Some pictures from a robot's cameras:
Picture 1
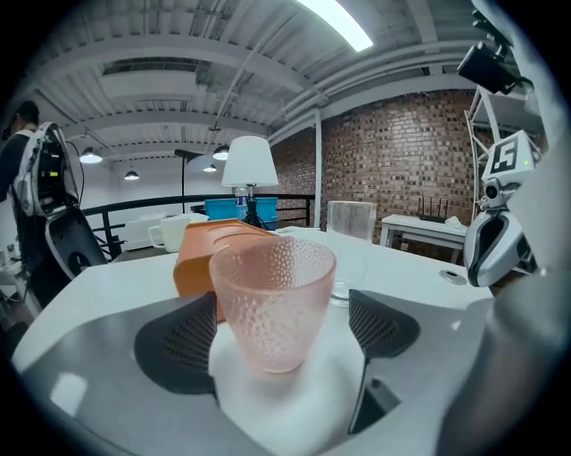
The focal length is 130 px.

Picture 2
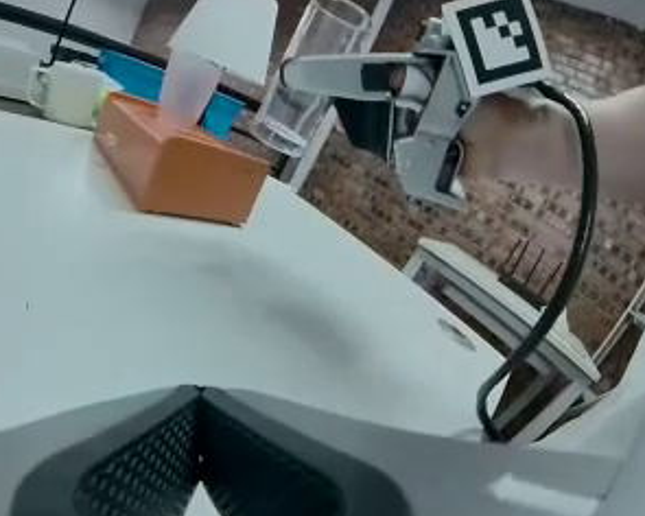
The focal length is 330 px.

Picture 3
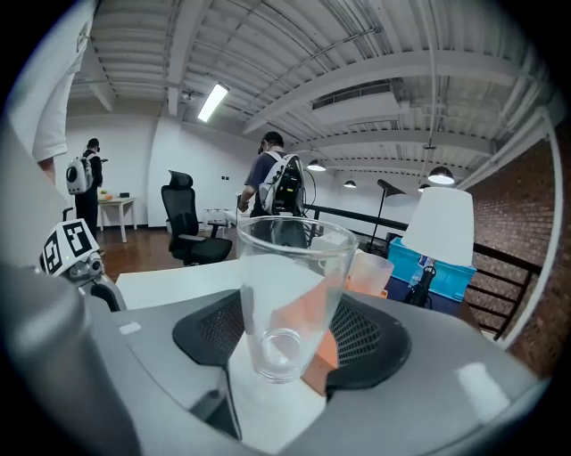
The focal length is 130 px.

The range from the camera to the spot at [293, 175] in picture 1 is 2975 millimetres.
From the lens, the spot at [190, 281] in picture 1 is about 106 millimetres away.
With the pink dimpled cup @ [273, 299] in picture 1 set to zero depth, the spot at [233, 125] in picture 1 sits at 2754 millimetres.
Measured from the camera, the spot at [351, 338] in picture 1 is 105 millimetres away.
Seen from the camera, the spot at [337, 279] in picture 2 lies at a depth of 415 millimetres.
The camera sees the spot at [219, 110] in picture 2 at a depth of 876 millimetres.
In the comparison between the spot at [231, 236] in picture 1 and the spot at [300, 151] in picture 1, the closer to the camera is the spot at [231, 236] in picture 1.
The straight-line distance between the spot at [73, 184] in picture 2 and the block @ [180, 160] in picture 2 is 111 millimetres.
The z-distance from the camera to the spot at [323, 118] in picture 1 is 2004 millimetres.
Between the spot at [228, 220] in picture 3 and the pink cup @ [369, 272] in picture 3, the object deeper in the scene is the spot at [228, 220] in picture 3.
